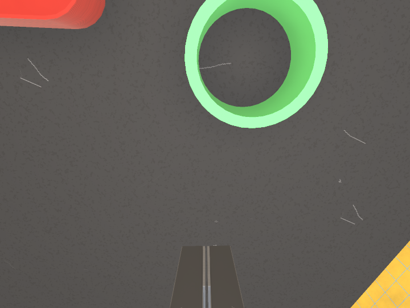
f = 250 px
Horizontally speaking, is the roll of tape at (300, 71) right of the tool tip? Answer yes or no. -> Yes
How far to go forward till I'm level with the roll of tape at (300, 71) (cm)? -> Approximately 9.7 centimeters
